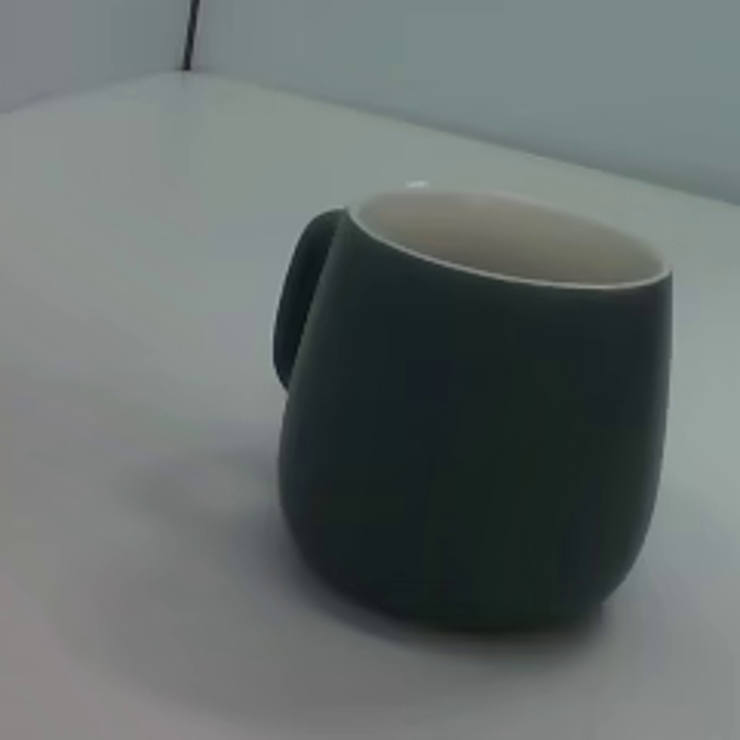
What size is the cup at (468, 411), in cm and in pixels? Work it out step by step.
Physical span ≈ 9.1 cm
Edges: (289, 400), (666, 424)
Span in the image = √((666 − 289)² + (424 − 400)²) = 378 px
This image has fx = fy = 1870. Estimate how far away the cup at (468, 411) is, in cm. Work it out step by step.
Depth = focal length × physical span ÷ span in the image = 1870 × 9.1 ÷ 378 = 45.0 cm
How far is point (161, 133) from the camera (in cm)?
85.8
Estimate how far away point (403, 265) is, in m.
0.426
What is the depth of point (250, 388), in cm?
56.6
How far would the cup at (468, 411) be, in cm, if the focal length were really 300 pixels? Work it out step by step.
Depth = focal length × physical span ÷ span in the image = 300 × 9.1 ÷ 378 = 7.2 cm
